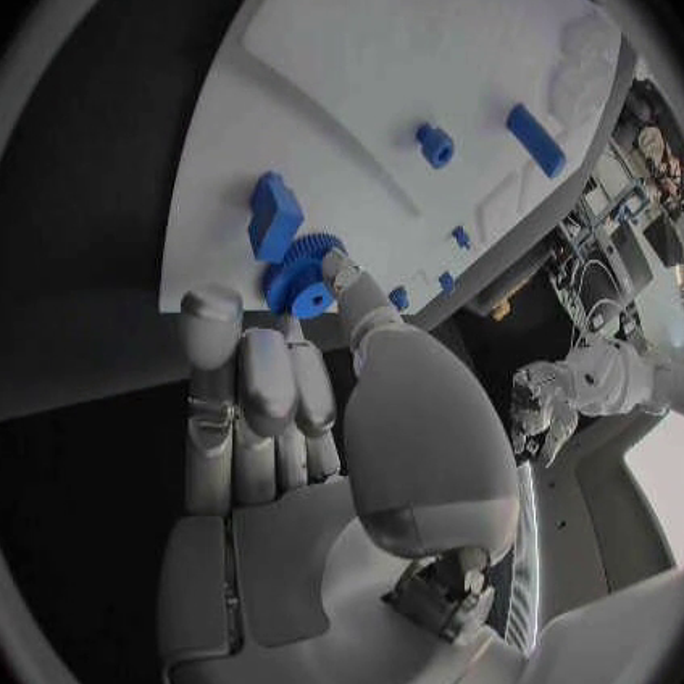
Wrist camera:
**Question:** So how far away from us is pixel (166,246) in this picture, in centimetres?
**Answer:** 8 cm

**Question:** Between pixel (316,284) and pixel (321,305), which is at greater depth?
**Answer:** pixel (321,305)

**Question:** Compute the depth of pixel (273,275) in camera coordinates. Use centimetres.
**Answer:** 12 cm

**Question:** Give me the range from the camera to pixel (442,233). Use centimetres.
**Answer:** 19 cm

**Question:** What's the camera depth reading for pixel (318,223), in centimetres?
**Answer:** 12 cm

